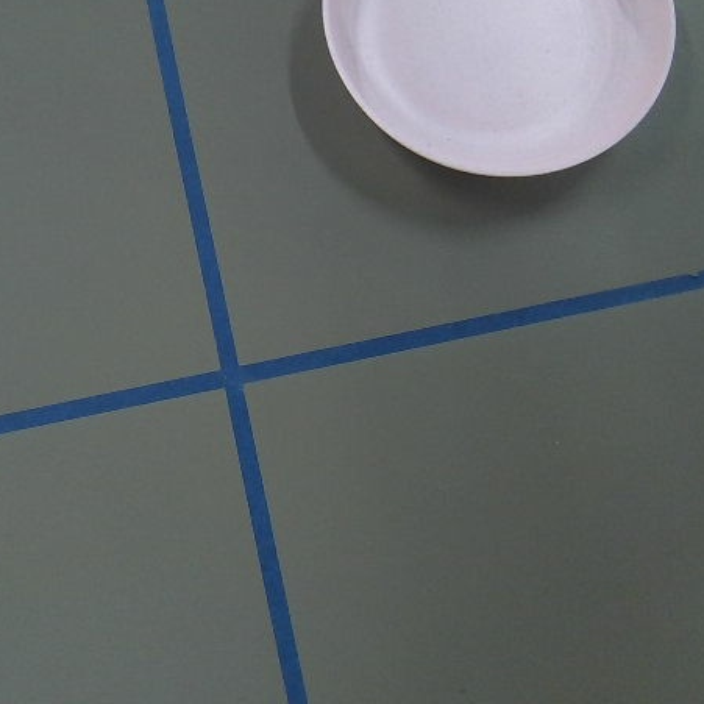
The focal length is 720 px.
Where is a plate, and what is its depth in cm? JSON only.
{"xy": [504, 64], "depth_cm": 42.5}
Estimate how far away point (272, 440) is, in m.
0.40
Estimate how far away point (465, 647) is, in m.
0.38
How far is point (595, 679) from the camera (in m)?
0.38
